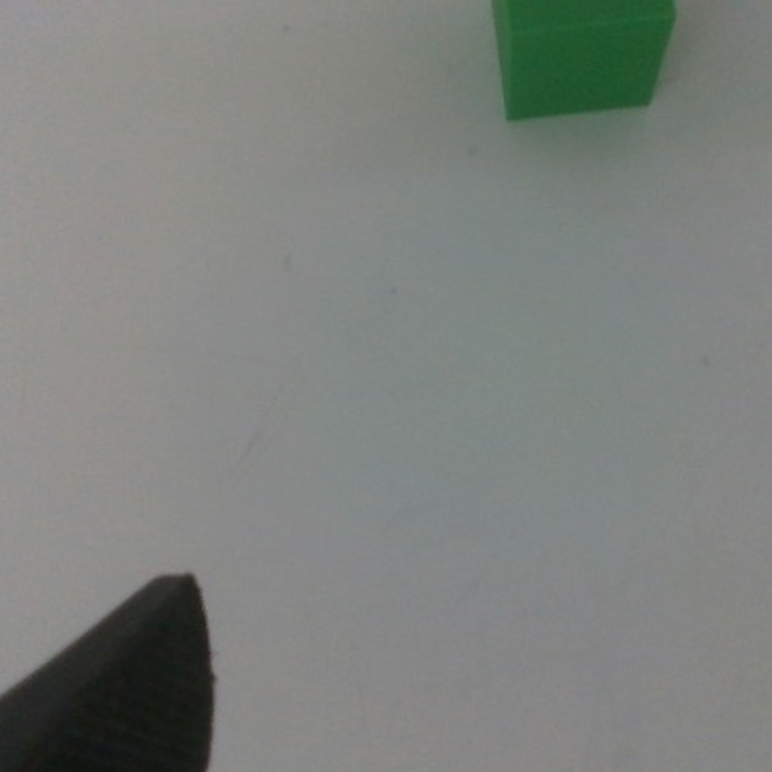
Operator: Forward distance along the gripper's pointing direction, fingertips to the green block, in inches?
Robot: around 8.8 inches
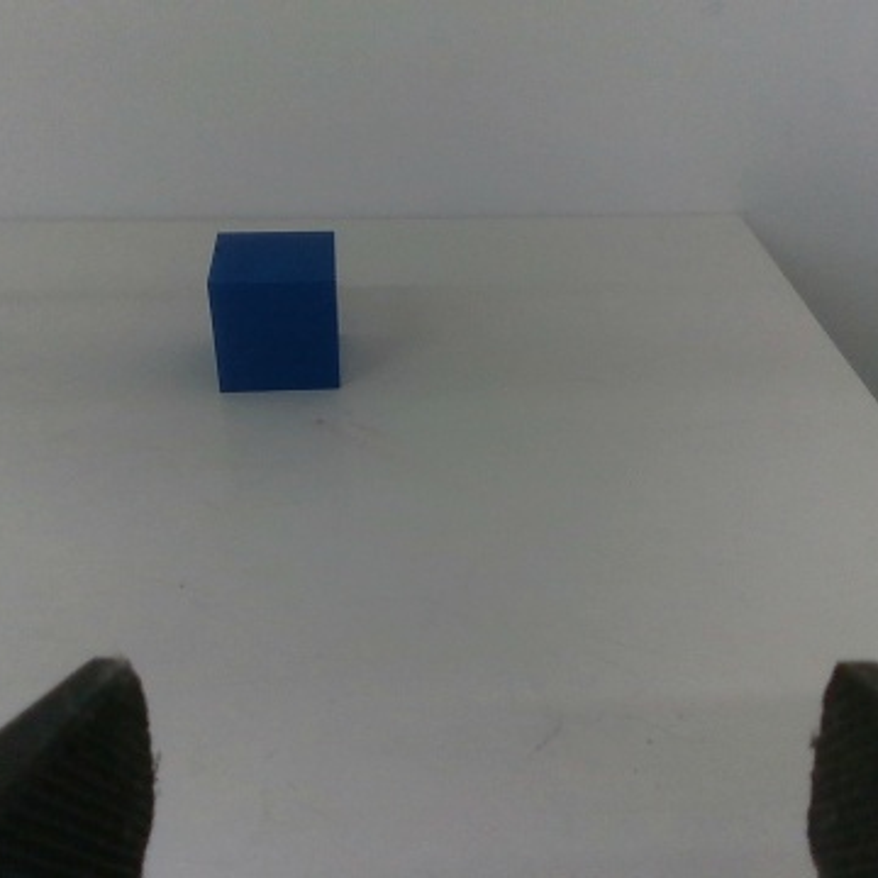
Operator: Forward distance along the gripper's pointing direction, fingertips to the blue cube, in inches?
Robot: around 13.7 inches
